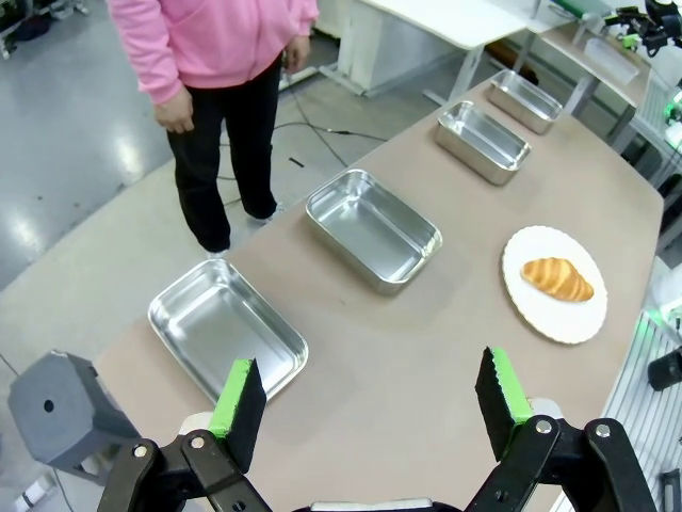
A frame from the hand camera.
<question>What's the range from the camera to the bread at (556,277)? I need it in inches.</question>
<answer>The camera is 22.0 inches from the bread at (556,277).</answer>
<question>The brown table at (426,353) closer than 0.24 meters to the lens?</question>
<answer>Nope.</answer>
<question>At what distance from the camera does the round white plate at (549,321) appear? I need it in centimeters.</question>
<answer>54.8 centimeters.</answer>
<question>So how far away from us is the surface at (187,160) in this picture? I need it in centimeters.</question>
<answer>Roughly 104.4 centimeters.</answer>
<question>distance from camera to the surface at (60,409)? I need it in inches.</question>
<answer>I'd say 29.8 inches.</answer>
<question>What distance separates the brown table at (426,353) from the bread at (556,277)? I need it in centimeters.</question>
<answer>They're about 25.6 centimeters apart.</answer>
